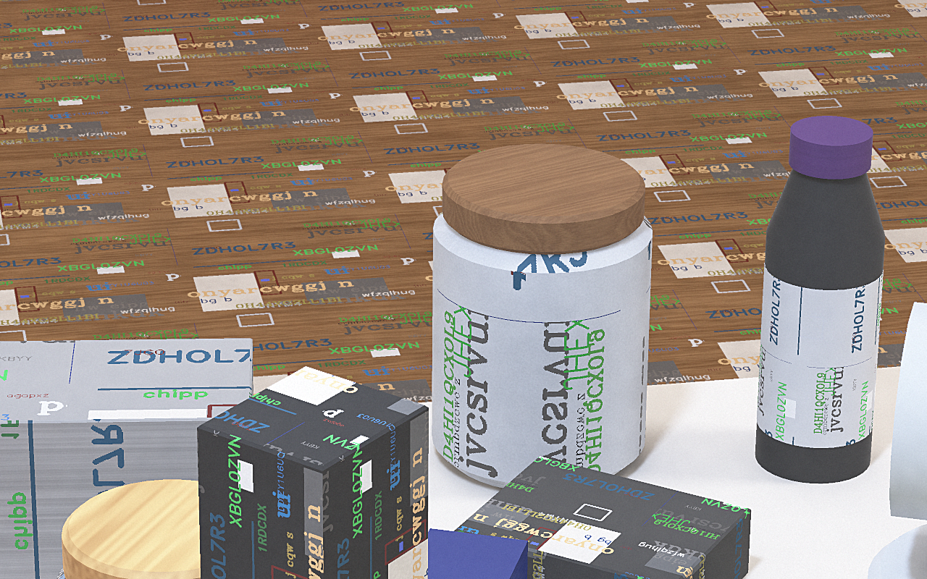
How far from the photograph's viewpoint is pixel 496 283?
1.213 meters

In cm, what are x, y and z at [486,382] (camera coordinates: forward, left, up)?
(123.1, -0.8, -3.4)

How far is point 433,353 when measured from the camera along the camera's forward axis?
1.260 m

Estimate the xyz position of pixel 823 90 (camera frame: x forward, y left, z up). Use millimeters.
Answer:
(3461, -371, 205)

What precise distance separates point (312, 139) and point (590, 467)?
209.8 cm

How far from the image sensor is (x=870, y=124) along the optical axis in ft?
11.068

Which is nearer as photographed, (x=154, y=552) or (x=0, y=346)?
(x=154, y=552)

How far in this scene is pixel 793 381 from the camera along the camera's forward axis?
1.245 metres

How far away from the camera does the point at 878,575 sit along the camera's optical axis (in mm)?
1124

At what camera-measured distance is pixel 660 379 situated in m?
2.828

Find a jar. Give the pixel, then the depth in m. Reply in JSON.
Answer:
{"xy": [540, 311], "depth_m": 1.214}

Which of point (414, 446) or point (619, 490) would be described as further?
point (619, 490)

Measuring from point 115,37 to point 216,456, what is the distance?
277.2 cm

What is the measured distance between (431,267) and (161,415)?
190.8cm

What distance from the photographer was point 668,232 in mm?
3116

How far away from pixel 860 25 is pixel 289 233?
2.736 feet

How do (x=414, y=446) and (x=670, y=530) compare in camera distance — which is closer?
(x=414, y=446)

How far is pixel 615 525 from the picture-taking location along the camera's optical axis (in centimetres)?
117.0
